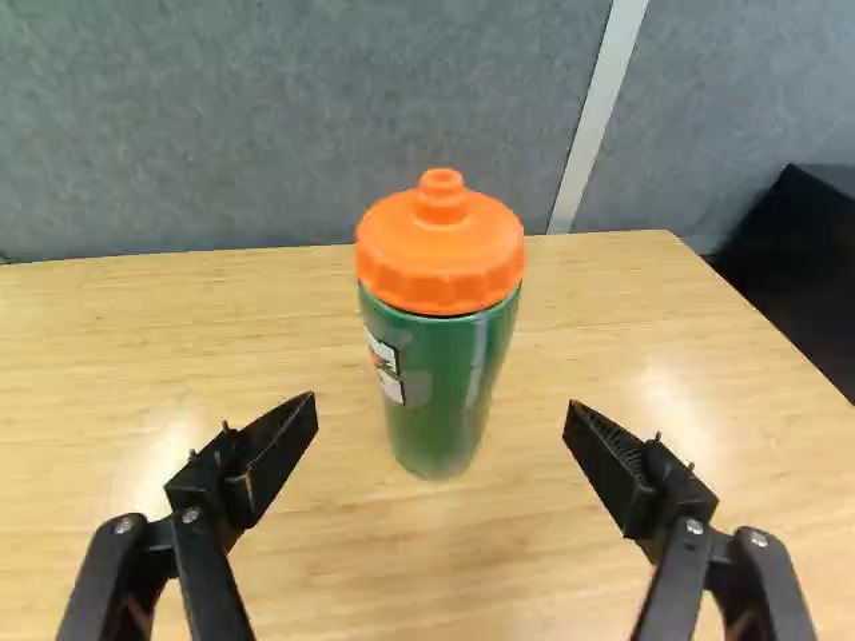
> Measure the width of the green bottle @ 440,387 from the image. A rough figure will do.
roughly 6 cm
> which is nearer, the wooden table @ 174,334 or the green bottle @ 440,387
the green bottle
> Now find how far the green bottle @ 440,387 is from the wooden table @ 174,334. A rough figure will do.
roughly 35 cm
